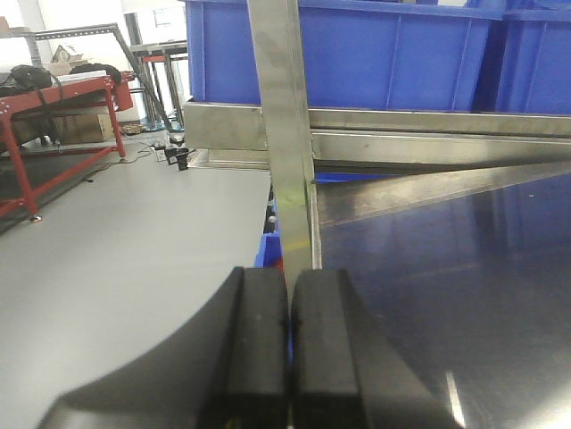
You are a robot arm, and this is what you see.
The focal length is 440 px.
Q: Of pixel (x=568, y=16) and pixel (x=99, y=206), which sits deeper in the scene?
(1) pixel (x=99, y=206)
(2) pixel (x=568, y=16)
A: (1)
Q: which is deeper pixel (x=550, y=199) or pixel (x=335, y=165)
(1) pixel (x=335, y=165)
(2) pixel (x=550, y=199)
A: (1)
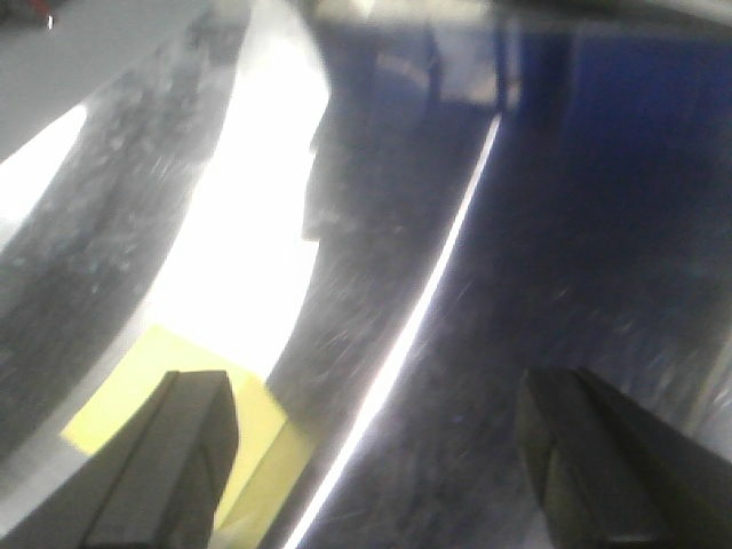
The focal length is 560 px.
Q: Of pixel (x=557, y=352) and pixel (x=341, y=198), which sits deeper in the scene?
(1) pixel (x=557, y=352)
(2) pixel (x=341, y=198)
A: (2)
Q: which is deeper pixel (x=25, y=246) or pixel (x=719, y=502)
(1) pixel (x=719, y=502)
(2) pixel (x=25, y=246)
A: (2)
